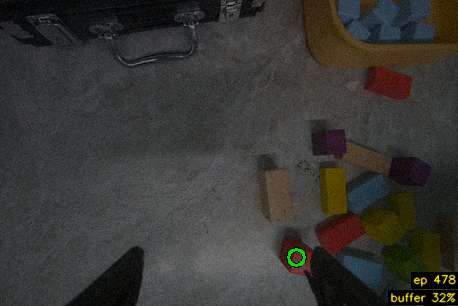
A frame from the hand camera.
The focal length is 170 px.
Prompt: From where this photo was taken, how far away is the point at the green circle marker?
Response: 21 cm

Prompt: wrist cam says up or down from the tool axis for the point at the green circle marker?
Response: down

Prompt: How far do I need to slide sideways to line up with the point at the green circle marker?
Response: 9 cm to the right

